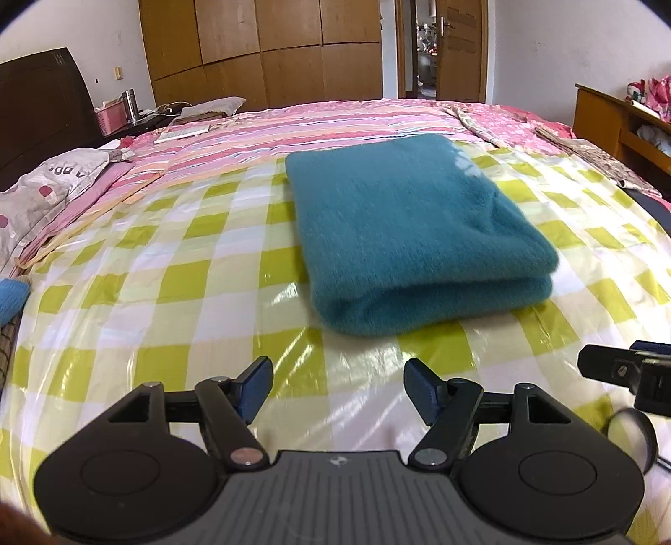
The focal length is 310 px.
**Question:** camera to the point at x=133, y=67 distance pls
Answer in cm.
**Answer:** Looks like 131.1 cm.

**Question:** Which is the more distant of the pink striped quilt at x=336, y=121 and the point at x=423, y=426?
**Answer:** I think the pink striped quilt at x=336, y=121.

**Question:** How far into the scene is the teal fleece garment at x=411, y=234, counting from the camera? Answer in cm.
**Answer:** Close to 21.4 cm.

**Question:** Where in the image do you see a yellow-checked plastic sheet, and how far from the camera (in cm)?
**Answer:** x=168, y=285, 28.8 cm

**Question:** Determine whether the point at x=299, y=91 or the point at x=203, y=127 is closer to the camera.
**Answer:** I'd say the point at x=203, y=127.

